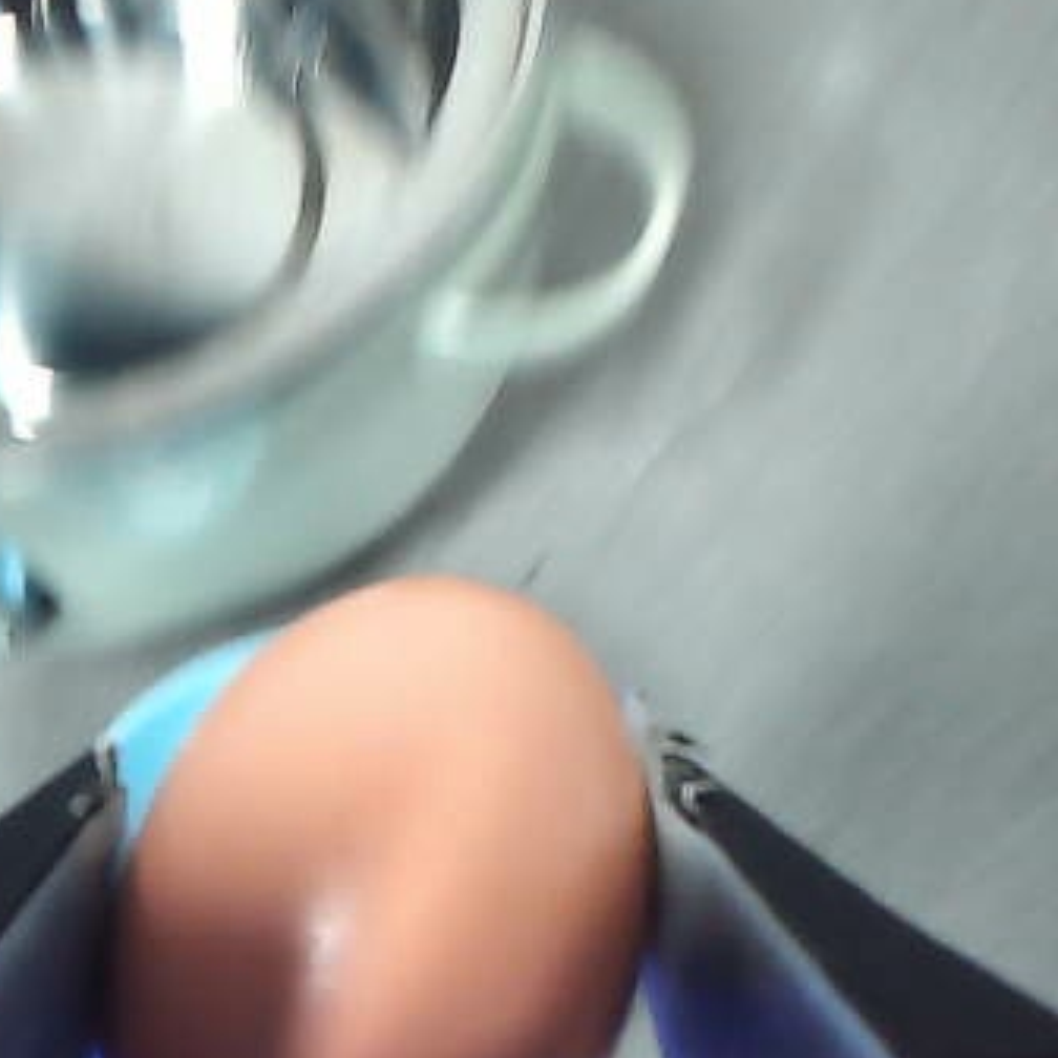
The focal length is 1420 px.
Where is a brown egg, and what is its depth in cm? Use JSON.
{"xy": [388, 902], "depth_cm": 10.1}
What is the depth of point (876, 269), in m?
0.411
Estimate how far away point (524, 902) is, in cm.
10.4
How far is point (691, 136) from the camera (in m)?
0.427
